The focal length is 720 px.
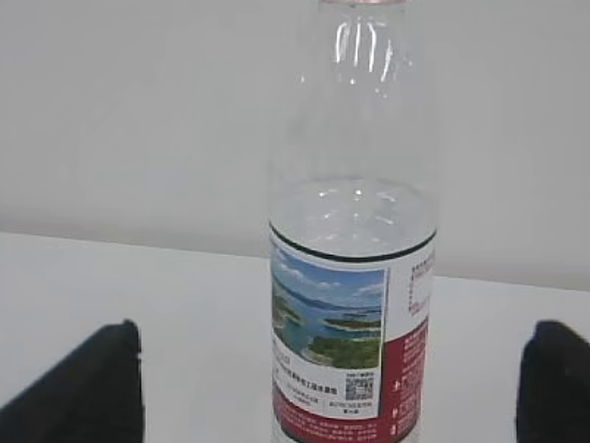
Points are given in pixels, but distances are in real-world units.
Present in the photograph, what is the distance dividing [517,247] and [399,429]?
8.68 inches

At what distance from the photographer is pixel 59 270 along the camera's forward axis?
475 millimetres

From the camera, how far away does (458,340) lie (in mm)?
407

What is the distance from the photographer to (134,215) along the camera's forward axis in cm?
51.4

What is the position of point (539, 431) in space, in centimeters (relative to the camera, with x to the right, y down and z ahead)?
(3.7, 3.2, 10.9)

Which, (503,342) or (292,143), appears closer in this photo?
(292,143)

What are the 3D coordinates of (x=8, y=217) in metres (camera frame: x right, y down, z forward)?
(-0.206, -0.004, 0.536)

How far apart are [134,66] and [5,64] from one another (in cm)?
8.7

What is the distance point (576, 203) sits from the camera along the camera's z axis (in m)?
0.446

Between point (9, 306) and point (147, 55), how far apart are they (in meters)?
0.172

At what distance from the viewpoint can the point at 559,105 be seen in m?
0.417

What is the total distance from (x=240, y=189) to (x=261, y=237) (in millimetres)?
39

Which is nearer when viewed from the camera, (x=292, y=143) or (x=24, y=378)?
(x=292, y=143)

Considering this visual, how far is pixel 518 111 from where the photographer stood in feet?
1.390

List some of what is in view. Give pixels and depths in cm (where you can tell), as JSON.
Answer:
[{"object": "red-and-white label", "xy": [349, 351], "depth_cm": 26.0}, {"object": "tall clear ribbed plastic bottle", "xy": [352, 225]}]

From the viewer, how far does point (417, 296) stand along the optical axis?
0.844 ft

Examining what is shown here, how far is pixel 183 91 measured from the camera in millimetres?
461

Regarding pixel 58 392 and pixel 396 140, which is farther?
pixel 396 140
